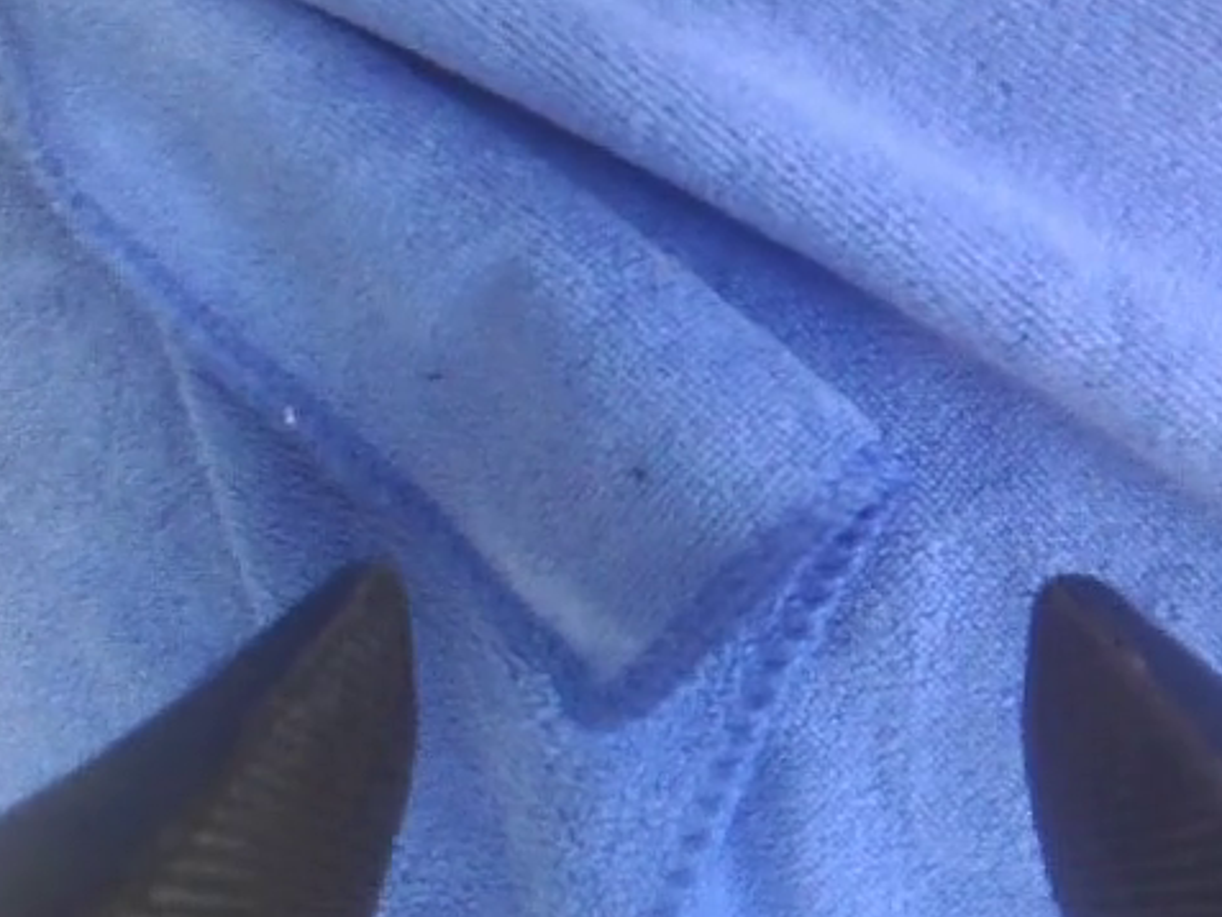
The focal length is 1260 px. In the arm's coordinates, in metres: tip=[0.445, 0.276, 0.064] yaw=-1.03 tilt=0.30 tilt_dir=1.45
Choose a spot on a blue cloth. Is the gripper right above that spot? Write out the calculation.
Blue cloth: pixel (757, 219)
Where the gripper would land: (767, 614)
Gap right in the picture ≈ -0.005 m
Gap up in the picture ≈ 0.043 m
Picture right, in the arm's axes = (cos(yaw), sin(yaw)) = (cos(-1.03), sin(-1.03)) = (0.515, -0.857)
Picture up, in the arm's axes = (-sin(yaw), cos(yaw)) = (0.857, 0.515)
Move = gap right × picture right + gap up × picture up = -0.005 × (0.515, -0.857) + 0.043 × (0.857, 0.515) = (0.034, 0.026) m
New position = tip + move = (0.445, 0.276) + (0.034, 0.026) = (0.479, 0.302) m
Length of the move = √(0.034² + 0.026²) = 0.043 m
Lined up (within 0.02 m)? 0.043 ≥ 0.02, so no
